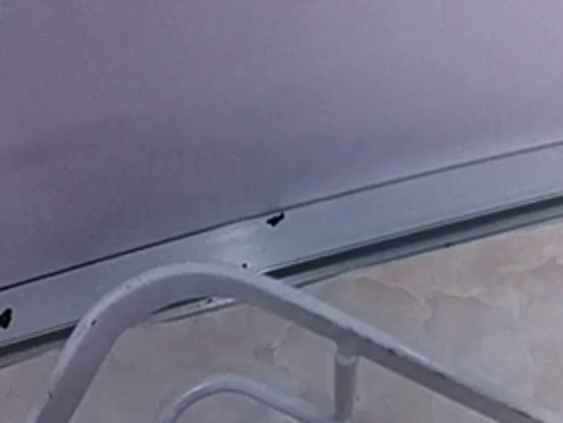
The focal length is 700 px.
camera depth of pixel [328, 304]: 20.9 cm
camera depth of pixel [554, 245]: 21.5 cm
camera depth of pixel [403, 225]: 23.0 cm
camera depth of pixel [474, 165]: 23.8 cm
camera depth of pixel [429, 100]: 20.7 cm
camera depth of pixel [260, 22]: 16.5 cm
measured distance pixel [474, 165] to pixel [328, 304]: 7.5 cm
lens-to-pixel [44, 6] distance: 14.3 cm
